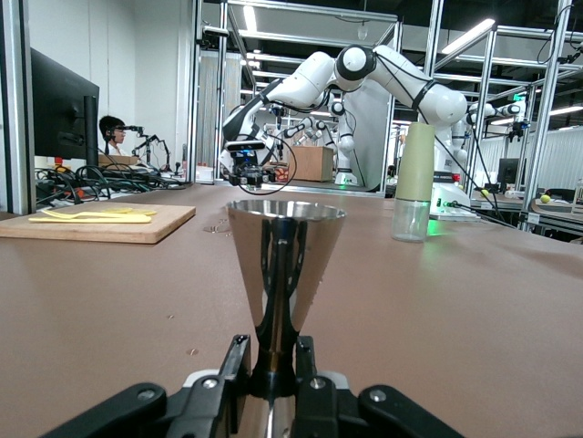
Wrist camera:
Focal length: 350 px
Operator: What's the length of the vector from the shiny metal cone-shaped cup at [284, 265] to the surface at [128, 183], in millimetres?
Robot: Just about 1383 mm.
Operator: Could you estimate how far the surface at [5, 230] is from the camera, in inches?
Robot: 20 in, roughly.
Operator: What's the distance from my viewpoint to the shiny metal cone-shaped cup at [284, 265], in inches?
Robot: Its depth is about 5 in.
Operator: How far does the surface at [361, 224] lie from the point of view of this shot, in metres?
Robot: About 0.89 m from the camera.
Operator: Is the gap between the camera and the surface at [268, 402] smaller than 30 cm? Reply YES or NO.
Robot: YES
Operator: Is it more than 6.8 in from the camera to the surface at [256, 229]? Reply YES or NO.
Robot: NO
